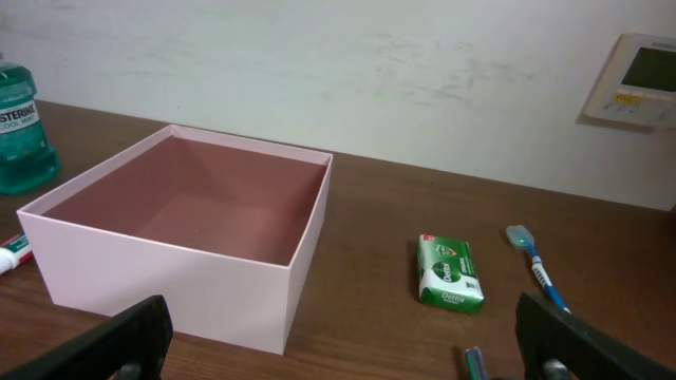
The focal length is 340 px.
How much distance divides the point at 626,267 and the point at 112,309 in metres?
0.58

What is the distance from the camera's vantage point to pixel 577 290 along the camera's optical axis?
0.38m

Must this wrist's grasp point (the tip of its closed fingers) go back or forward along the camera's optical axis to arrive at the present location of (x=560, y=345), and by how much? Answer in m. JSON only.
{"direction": "back", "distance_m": 0.019}

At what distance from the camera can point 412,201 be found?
0.51 metres

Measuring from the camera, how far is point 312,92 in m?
0.59

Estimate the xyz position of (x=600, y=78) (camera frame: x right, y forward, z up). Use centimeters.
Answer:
(40.9, 52.2, 17.0)

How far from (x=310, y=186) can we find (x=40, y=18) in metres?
0.58

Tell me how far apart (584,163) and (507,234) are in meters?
0.27

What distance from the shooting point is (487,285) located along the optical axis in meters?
0.37

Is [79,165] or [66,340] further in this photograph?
[79,165]

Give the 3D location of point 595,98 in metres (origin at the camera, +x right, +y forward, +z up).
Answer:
(0.408, 0.531, 0.141)

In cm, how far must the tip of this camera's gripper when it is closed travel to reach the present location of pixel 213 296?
16.9

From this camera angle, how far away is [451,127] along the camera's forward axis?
58.7 cm

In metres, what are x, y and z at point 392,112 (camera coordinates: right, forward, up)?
(0.098, 0.586, 0.131)

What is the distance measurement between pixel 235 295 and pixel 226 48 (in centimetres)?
46.7

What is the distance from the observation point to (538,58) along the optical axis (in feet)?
1.71

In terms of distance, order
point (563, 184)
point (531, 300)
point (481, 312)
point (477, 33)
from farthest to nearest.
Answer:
point (563, 184)
point (477, 33)
point (481, 312)
point (531, 300)

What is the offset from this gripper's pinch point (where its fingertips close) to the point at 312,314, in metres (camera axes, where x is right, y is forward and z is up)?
(-0.020, 0.208, -0.076)

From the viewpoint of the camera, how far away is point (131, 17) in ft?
1.84

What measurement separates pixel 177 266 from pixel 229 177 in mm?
200

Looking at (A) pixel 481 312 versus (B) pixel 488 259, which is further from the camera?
(B) pixel 488 259

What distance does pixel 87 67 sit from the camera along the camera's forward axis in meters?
0.61

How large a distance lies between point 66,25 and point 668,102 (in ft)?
3.21

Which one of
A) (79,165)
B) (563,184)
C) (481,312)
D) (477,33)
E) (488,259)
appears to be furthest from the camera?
(563,184)

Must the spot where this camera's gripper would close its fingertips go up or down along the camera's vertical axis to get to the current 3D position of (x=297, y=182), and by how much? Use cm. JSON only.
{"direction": "up", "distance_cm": 4.3}

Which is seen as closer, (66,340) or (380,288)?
(66,340)

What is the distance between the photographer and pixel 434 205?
50.9 centimetres
